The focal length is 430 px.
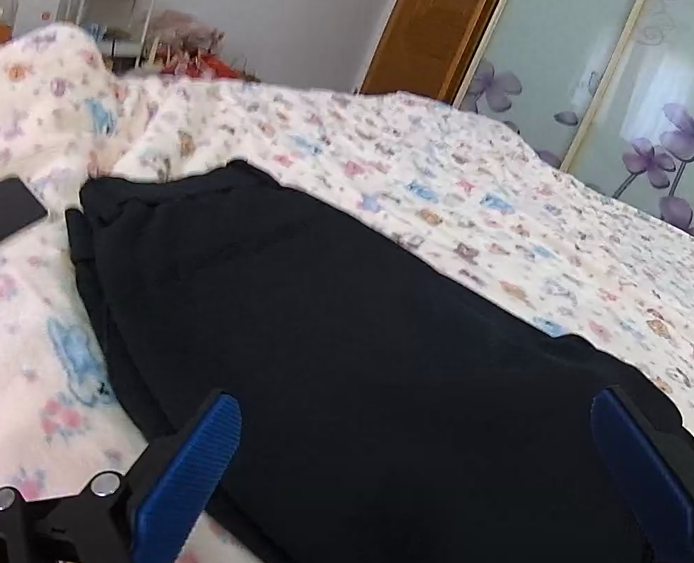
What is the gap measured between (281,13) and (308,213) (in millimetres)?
2562

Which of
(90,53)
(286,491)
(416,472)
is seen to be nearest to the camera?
(286,491)

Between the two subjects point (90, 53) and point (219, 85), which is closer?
point (90, 53)

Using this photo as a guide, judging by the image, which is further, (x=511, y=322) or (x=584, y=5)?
(x=584, y=5)

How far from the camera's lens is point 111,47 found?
1411 mm

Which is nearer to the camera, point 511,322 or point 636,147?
point 511,322

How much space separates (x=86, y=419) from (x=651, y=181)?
2.252 meters

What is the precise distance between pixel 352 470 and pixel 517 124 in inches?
89.58

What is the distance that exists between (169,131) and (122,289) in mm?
239

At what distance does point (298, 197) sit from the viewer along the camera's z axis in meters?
0.316

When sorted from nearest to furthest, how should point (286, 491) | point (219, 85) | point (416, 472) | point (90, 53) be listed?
1. point (286, 491)
2. point (416, 472)
3. point (90, 53)
4. point (219, 85)

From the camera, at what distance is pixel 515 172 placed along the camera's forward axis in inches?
31.75

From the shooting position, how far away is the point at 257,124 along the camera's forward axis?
0.489 metres

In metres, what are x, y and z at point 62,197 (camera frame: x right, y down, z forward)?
(-0.198, -0.054, 0.242)

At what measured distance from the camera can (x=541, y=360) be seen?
0.246 meters

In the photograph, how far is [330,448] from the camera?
165 millimetres

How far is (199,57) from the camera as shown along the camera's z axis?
5.599ft

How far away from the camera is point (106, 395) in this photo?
15.0cm

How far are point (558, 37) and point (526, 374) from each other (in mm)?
2246

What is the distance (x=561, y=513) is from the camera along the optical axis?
0.155 metres

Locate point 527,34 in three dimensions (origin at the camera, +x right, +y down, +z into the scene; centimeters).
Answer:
(91.5, -133.9, 186.1)

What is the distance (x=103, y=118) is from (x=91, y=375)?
293mm

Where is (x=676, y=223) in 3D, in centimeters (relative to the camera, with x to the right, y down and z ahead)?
(158.9, -28.7, 161.6)
